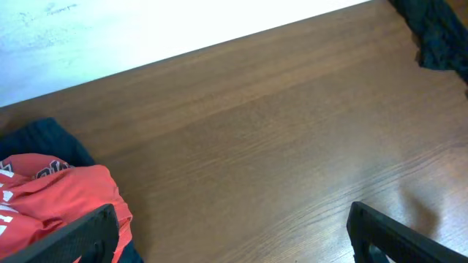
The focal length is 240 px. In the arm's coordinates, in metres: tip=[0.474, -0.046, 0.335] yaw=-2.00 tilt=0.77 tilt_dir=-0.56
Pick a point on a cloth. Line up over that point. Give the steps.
Cloth: pixel (53, 191)
Spot straight below the gripper: (208, 209)
Gap right in the picture ≈ -0.195 m
Gap up in the picture ≈ 0.018 m
Picture right, in the arm's axes = (cos(yaw), sin(yaw)) = (cos(-2.00), sin(-2.00)) = (-0.416, -0.909)
Picture up, in the arm's axes = (-sin(yaw), cos(yaw)) = (0.909, -0.416)
Move = gap right × picture right + gap up × picture up = -0.195 × (-0.416, -0.909) + 0.018 × (0.909, -0.416) = (0.097, 0.170) m
Target = tip + move = (0.474, -0.046) + (0.097, 0.170) = (0.571, 0.124) m
Distance to move = √(0.097² + 0.170²) = 0.196 m
Already lined up (within 0.02 m)? 0.196 ≥ 0.02, so no
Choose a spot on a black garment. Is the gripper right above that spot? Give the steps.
Black garment: pixel (41, 138)
Spot straight below the gripper: (208, 209)
Gap right in the picture ≈ -0.267 m
Gap up in the picture ≈ 0.101 m
Picture right, in the arm's axes = (cos(yaw), sin(yaw)) = (cos(-2.00), sin(-2.00)) = (-0.416, -0.909)
Picture up, in the arm's axes = (-sin(yaw), cos(yaw)) = (0.909, -0.416)
Move = gap right × picture right + gap up × picture up = -0.267 × (-0.416, -0.909) + 0.101 × (0.909, -0.416) = (0.203, 0.201) m
Target = tip + move = (0.474, -0.046) + (0.203, 0.201) = (0.677, 0.155) m
Distance to move = √(0.203² + 0.201²) = 0.286 m
Lined up (within 0.02 m)? 0.286 ≥ 0.02, so no
